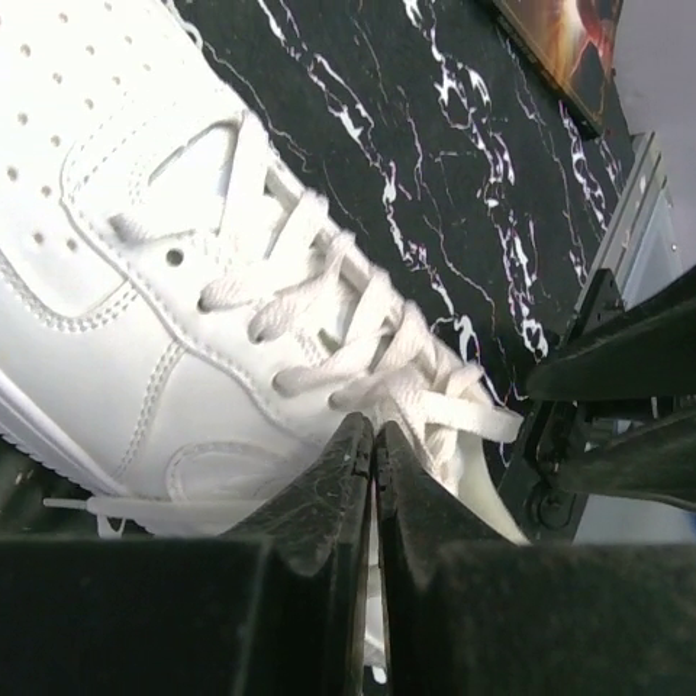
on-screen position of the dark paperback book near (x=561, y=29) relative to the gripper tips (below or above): above
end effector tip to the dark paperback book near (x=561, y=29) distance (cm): 41.1
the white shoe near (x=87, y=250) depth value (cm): 13.9
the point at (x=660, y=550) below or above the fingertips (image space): below
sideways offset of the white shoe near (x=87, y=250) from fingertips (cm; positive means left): +6.3
